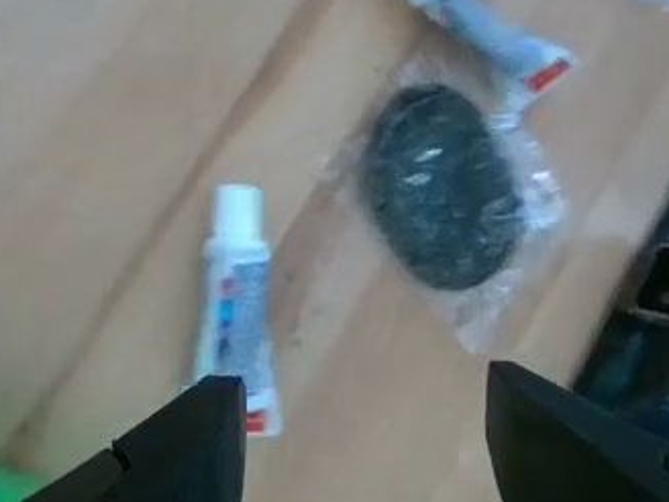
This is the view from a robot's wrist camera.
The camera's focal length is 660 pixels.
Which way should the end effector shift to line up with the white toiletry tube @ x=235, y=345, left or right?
Left!

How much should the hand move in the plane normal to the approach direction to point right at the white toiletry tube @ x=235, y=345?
Left by 0.036 metres, down by 0.058 metres

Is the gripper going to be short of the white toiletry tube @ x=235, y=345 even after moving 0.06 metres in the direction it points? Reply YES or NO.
YES

